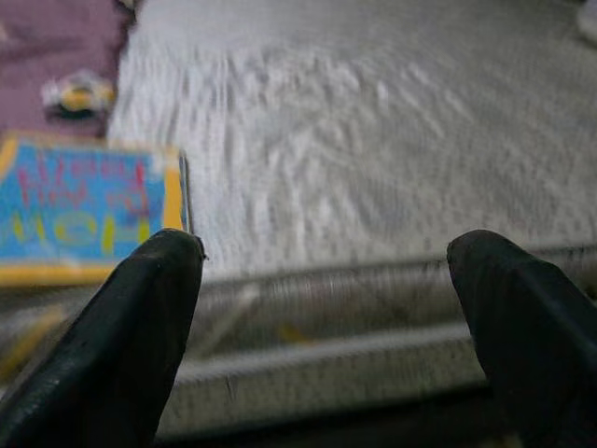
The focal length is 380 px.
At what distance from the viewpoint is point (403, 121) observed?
0.515 metres

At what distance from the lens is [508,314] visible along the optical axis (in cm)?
7.5

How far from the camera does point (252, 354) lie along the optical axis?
314 mm

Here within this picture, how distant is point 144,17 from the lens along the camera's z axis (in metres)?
0.831

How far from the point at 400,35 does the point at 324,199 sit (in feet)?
1.976

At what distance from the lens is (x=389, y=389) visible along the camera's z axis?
1.308 feet

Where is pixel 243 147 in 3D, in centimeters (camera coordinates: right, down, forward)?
(-6.7, -8.6, 45.3)

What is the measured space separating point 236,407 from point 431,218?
0.259m

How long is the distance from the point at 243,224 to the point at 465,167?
0.265 m

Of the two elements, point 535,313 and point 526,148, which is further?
point 526,148

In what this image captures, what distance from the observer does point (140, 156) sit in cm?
40.5

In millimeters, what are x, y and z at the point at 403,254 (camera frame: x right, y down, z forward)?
(90, 30, 333)

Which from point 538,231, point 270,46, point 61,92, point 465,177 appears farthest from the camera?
point 270,46

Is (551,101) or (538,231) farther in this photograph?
(551,101)

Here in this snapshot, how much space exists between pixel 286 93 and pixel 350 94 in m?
0.095

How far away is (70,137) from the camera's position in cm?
41.8

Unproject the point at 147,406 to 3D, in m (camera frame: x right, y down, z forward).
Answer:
(-0.028, 0.034, 0.070)

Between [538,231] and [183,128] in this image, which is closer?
[538,231]

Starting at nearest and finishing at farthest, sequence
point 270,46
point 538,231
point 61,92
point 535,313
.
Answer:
point 535,313
point 538,231
point 61,92
point 270,46

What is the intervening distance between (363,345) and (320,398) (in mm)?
95

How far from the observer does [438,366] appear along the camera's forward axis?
0.383 meters

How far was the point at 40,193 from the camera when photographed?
1.077ft

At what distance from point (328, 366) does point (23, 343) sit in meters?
0.237
